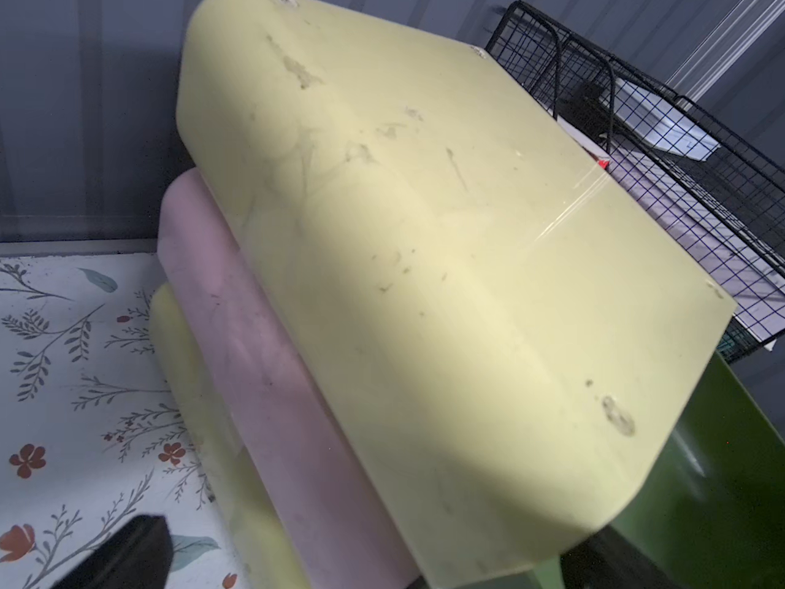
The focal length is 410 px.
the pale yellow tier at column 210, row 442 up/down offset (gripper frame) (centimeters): down 8
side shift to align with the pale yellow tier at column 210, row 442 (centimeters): left 8
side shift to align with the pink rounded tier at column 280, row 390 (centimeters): left 3
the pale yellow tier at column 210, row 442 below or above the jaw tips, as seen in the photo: above
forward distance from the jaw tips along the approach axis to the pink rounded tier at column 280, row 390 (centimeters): 7
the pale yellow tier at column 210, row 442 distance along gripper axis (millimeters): 105
